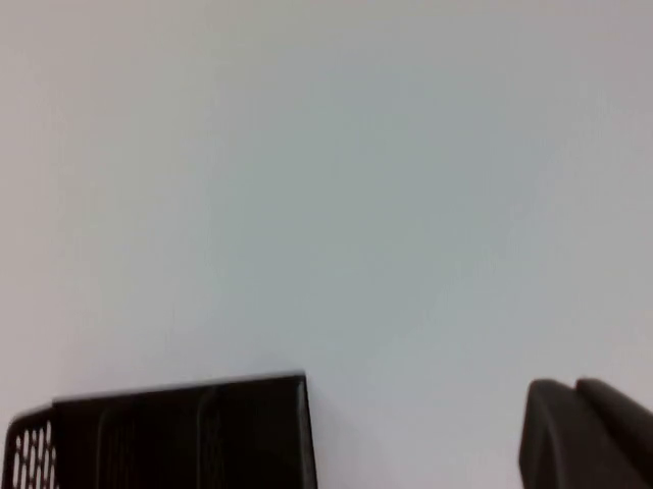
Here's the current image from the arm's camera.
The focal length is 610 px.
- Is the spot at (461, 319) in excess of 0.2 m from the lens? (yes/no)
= yes
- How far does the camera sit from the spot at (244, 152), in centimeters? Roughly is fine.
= 58
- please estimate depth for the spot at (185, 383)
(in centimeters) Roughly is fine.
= 58
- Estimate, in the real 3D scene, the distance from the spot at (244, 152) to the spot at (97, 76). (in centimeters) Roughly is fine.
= 16
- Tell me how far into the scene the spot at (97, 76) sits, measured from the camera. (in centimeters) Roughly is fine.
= 60
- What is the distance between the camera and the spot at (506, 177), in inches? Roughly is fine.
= 22
